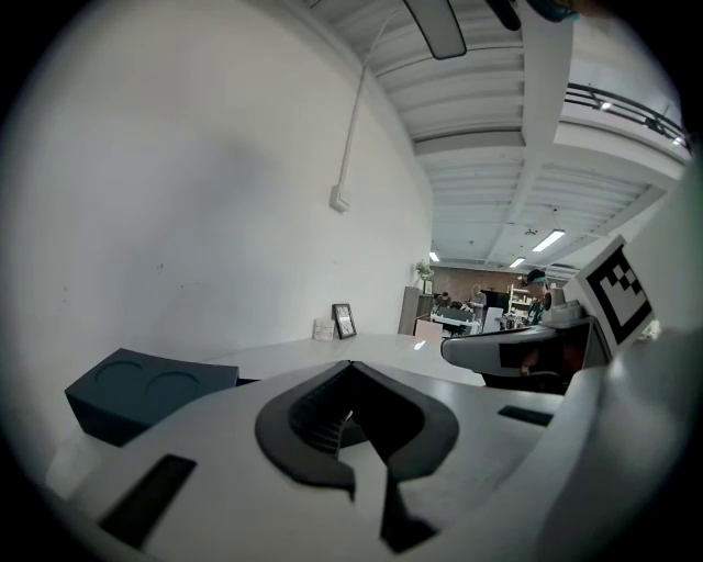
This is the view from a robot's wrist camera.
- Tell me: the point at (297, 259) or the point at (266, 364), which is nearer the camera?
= point at (266, 364)
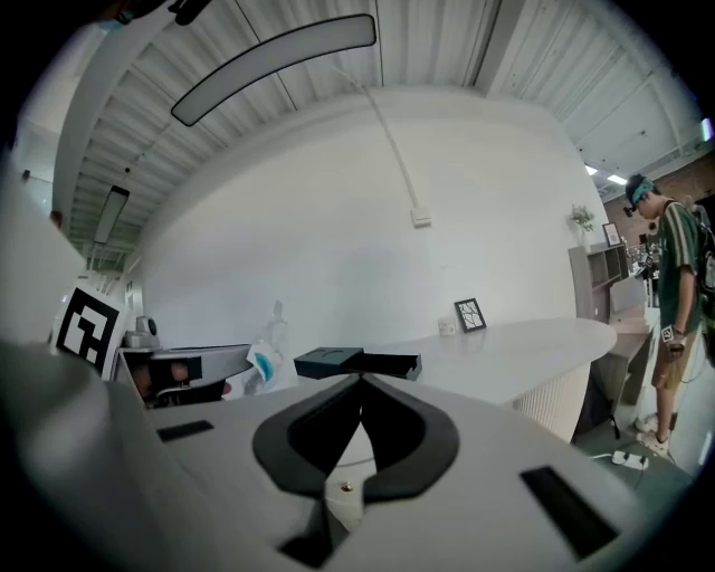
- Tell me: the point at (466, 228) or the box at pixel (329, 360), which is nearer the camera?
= box at pixel (329, 360)
